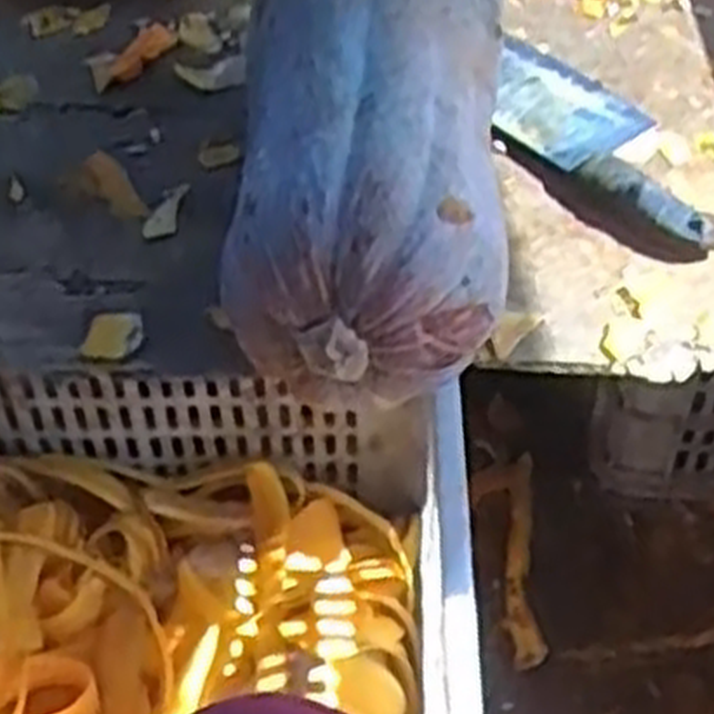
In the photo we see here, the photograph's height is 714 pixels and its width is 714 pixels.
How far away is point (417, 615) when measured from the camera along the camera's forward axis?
0.841 metres

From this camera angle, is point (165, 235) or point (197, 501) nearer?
point (165, 235)

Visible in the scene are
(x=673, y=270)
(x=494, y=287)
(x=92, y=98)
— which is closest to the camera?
(x=494, y=287)

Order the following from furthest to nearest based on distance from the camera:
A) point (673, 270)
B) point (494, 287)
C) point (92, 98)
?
point (92, 98) → point (673, 270) → point (494, 287)

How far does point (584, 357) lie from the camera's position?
0.758m

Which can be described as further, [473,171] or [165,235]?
[165,235]

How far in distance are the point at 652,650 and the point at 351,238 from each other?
466 mm

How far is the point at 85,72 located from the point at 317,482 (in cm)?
34.3

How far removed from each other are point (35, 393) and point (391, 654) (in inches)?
11.78

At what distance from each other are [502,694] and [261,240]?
42.5 cm

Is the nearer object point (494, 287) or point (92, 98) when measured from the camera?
point (494, 287)

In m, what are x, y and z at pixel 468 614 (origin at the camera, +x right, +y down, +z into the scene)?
(0.060, 0.138, 0.664)

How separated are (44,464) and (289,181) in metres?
0.346

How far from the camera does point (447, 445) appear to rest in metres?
0.722

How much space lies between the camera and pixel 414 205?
0.616 m

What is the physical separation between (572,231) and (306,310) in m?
0.250

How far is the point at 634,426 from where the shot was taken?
3.043 feet

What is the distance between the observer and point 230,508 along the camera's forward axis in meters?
0.879

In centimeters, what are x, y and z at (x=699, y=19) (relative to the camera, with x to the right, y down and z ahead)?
(26.2, -25.8, 93.0)

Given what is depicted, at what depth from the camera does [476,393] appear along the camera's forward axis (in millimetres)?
1030

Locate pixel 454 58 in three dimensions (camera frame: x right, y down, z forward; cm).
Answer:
(5.7, -17.5, 71.6)

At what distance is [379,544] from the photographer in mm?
875

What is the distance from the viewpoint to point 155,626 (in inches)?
33.17
